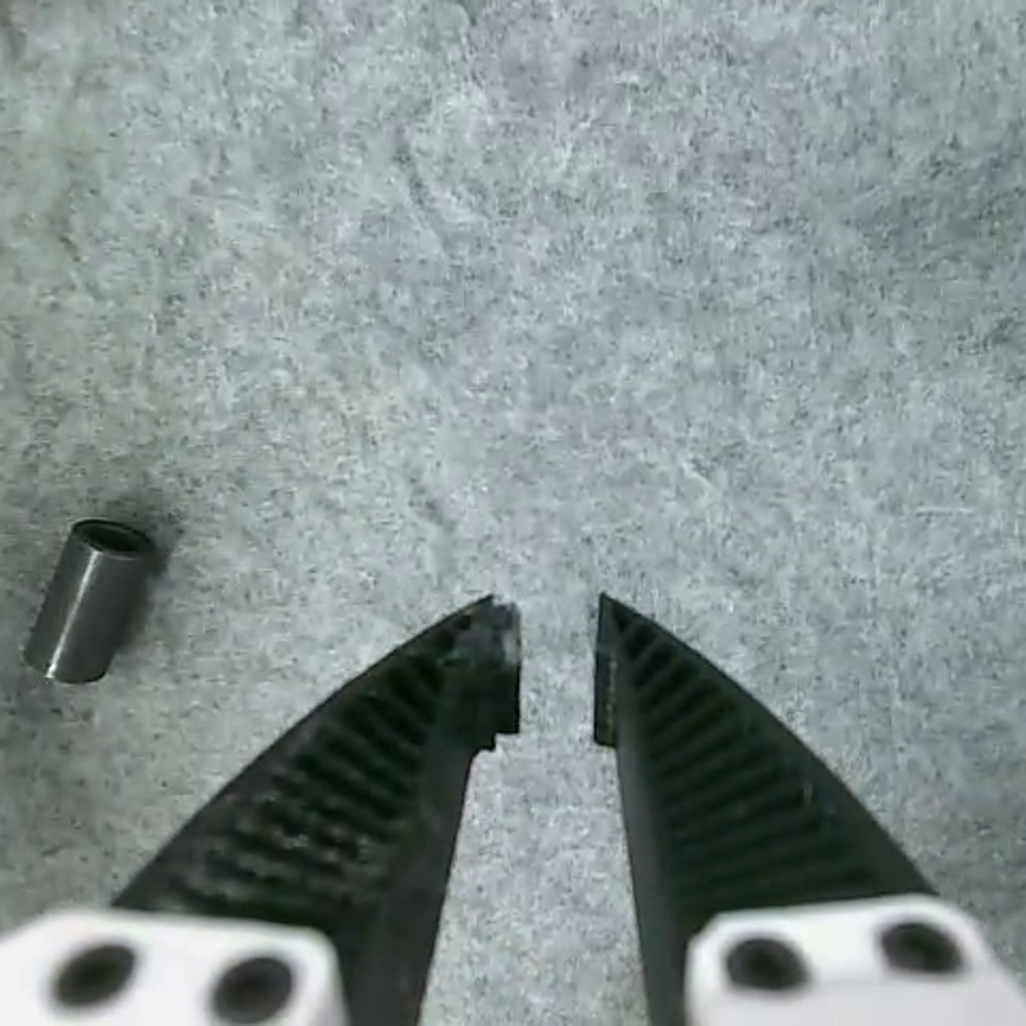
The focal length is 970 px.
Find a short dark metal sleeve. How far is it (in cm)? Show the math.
Pixel: (107, 561)
Edges: (61, 680), (121, 524)
Apparent size = √((121 − 61)² + (680 − 524)²) = 167 px
Real size ≈ 3.7 cm
Distance from the camera = focal length × real size ÷ apparent size = 970 × 3.7 ÷ 167 = 21.5 cm
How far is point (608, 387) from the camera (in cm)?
21.2
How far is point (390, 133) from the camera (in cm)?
20.6
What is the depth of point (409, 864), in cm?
8.8
